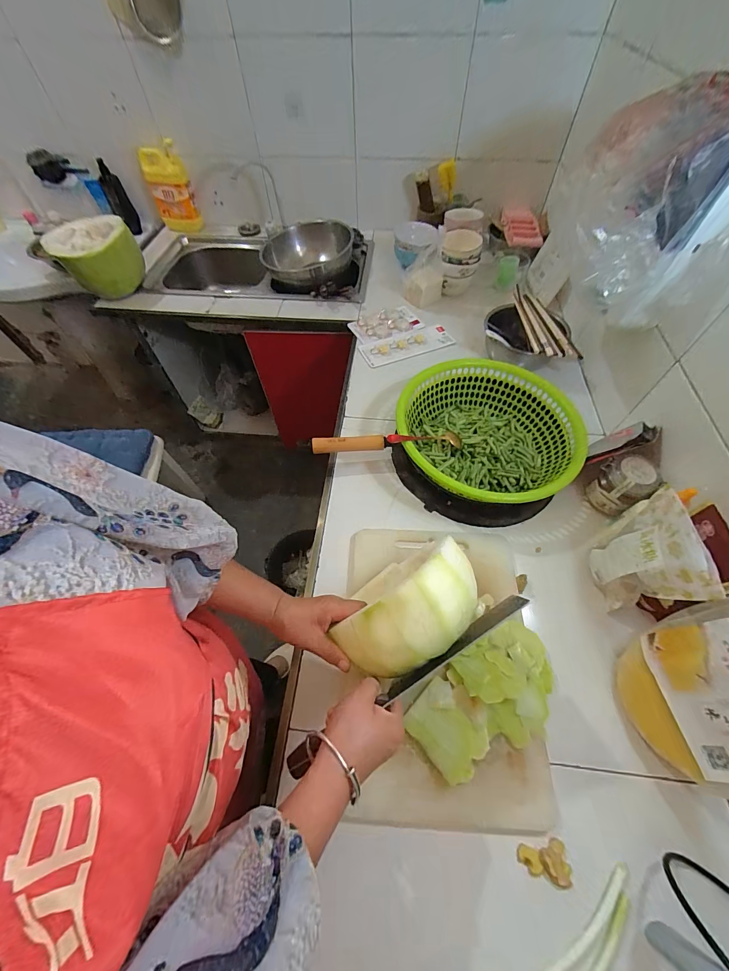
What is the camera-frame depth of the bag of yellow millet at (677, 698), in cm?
41.9
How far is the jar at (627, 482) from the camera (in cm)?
62.7
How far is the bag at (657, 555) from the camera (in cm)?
51.3
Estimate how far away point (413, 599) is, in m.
0.332
